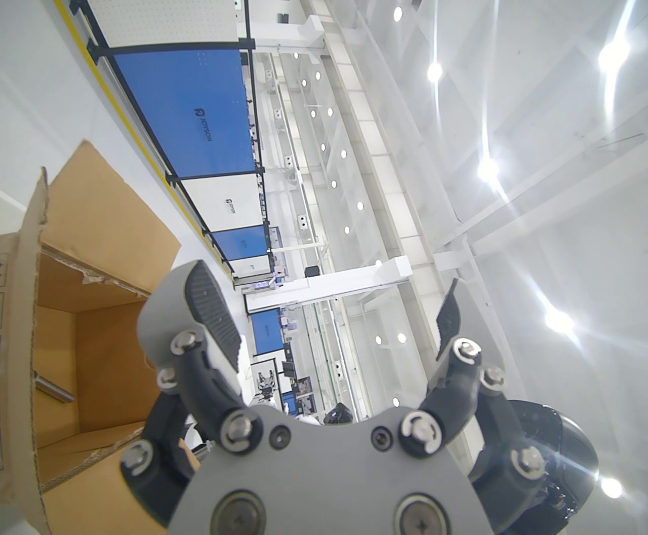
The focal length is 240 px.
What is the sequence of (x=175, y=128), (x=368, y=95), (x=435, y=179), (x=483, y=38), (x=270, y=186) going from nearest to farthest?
(x=175, y=128)
(x=483, y=38)
(x=435, y=179)
(x=368, y=95)
(x=270, y=186)

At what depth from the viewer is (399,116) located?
5469 millimetres

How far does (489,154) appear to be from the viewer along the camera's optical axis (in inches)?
155.18

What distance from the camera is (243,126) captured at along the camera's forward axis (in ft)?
7.635

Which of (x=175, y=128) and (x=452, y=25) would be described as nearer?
(x=175, y=128)

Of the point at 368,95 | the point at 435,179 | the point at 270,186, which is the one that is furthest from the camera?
the point at 270,186

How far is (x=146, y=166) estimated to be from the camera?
2.245 m

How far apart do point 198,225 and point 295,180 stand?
15.324 feet

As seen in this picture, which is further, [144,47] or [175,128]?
[175,128]

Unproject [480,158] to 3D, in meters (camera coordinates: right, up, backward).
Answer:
(2.572, 1.883, -4.074)

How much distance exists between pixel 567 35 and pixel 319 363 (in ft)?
27.246

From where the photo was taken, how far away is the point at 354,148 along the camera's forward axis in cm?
661.8

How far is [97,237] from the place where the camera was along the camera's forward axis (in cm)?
29.6

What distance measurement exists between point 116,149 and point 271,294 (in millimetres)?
4376

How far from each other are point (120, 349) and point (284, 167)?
793.0cm

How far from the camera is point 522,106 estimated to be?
333.3cm

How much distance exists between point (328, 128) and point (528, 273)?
6.882 meters

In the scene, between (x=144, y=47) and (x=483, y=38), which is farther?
(x=483, y=38)

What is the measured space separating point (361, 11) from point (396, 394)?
401.35 inches

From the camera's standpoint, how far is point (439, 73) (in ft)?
14.229

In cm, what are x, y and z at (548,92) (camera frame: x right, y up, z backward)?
(296.5, 239.4, -299.1)

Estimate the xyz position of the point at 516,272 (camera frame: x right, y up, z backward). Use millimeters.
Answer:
(3056, -81, -3900)

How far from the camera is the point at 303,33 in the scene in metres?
6.375
